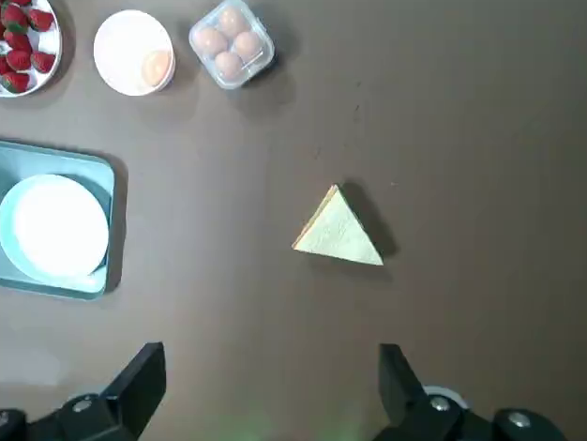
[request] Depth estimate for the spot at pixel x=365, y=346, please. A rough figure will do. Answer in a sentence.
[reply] In this image, the depth of the spot at pixel x=365, y=346 is roughly 64 cm.
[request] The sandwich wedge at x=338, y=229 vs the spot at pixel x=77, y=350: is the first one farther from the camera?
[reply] no
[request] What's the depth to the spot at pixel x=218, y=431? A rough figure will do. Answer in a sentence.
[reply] The estimated depth of the spot at pixel x=218, y=431 from the camera is 68 cm.
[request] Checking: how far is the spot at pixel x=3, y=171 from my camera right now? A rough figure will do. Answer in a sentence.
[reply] The spot at pixel x=3, y=171 sits 61 cm from the camera.
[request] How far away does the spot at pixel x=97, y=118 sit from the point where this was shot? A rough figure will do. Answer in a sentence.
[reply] Relative to the camera, the spot at pixel x=97, y=118 sits at a depth of 59 cm.
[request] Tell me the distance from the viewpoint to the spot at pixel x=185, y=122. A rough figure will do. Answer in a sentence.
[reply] The spot at pixel x=185, y=122 appears at a camera distance of 59 cm.
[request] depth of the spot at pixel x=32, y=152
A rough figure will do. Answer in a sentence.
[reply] By my estimate, the spot at pixel x=32, y=152 is 60 cm from the camera.
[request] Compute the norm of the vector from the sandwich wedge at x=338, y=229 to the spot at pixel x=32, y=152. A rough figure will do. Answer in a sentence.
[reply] The 3D distance between the sandwich wedge at x=338, y=229 and the spot at pixel x=32, y=152 comes to 52 cm.
